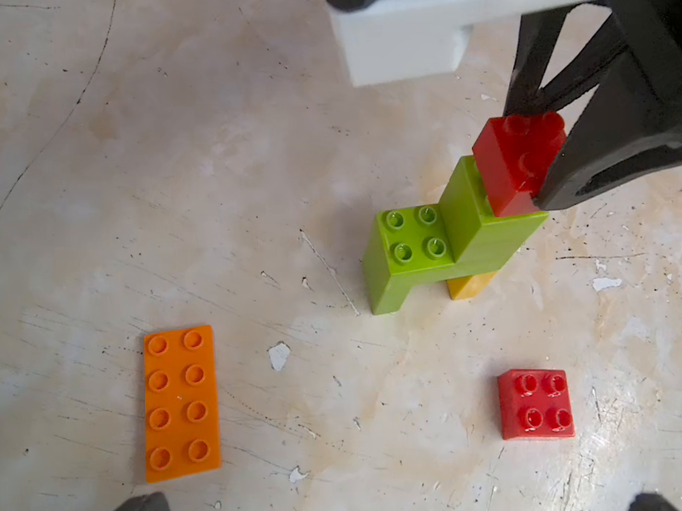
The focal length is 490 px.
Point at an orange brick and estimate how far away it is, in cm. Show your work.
Location: (180, 358)
Endpoints: (145, 405), (217, 402)
Span in pixels = sqrt((217 - 145)^2 + (405 - 402)^2) = 72 px
Physical span ≈ 3.3 cm
Depth = focal length * physical span / span in pixels = 490 * 3.3 / 72 = 22.5 cm
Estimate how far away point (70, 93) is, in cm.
29.7
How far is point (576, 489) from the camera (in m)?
0.257
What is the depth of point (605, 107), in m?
0.138
